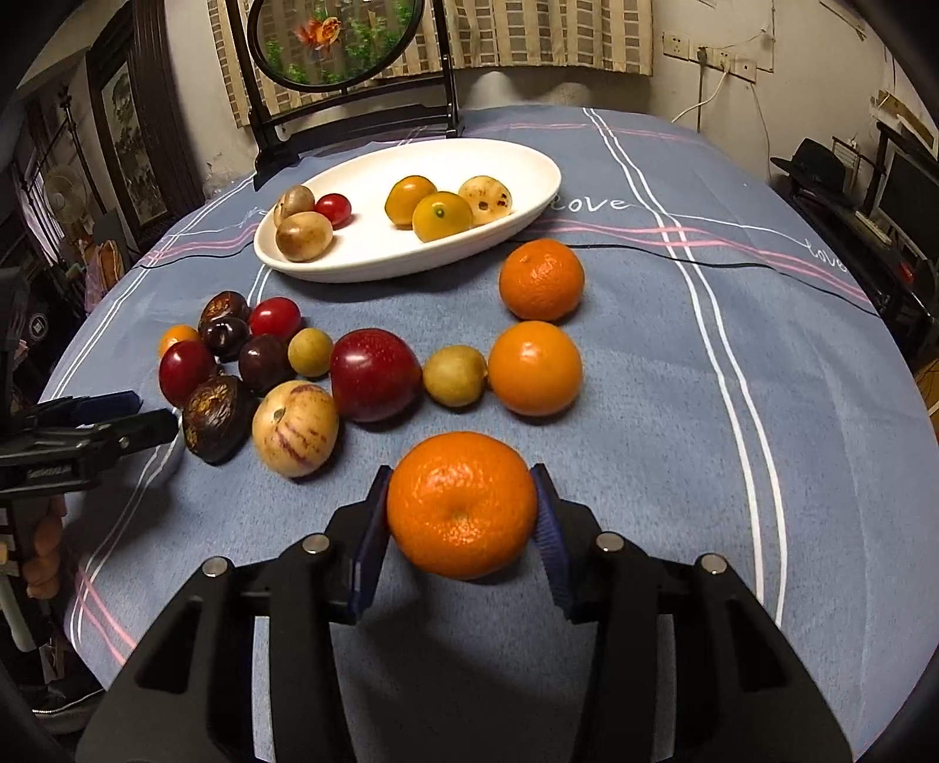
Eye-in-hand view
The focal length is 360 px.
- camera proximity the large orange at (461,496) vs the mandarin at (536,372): large orange
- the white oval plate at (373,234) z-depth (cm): 26
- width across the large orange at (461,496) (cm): 4
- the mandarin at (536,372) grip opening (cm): 4
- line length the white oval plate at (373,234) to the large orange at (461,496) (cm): 23
